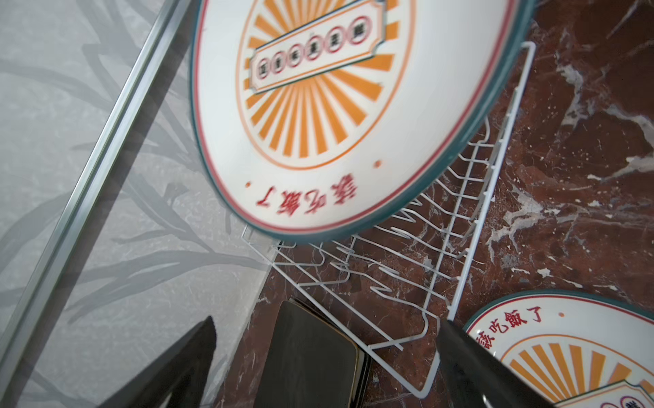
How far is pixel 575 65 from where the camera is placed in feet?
0.95

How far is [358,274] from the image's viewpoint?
0.41 metres

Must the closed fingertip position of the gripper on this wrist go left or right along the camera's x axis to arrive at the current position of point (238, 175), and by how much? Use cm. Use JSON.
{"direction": "left", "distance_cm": 5.9}

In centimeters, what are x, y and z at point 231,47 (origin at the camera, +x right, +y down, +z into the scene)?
(-6.9, -10.6, 16.7)

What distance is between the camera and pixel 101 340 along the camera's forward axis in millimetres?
462

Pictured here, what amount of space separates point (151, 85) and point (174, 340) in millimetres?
523

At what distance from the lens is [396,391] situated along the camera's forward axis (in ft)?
1.02

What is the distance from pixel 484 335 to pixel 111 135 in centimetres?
59.7

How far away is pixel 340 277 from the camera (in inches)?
17.25

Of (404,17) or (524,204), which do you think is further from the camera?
(524,204)

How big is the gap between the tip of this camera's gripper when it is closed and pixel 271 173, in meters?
0.10

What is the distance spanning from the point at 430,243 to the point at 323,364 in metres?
0.24

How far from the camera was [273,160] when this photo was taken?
0.15 m

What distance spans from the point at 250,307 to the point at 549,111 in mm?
721

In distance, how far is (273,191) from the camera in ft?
0.47

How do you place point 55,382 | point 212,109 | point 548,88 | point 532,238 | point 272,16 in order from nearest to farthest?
point 272,16
point 212,109
point 532,238
point 548,88
point 55,382

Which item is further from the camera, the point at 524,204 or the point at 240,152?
the point at 524,204

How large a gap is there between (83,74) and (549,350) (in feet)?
2.35

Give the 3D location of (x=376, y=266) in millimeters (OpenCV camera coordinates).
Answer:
(86, 101, 392)

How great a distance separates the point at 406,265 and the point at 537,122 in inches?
9.81

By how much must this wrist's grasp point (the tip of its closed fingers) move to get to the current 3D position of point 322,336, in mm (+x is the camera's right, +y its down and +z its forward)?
(-6, 152, 278)

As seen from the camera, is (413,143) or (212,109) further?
(212,109)

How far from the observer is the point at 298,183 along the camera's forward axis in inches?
5.43

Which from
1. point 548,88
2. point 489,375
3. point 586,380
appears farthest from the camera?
point 548,88

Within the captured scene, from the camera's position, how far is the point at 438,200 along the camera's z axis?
35.5 cm

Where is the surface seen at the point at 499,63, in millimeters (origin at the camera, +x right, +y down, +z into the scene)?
(56, -42, 74)

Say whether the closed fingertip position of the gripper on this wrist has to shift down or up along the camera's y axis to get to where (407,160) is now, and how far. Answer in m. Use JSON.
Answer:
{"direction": "up", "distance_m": 0.068}
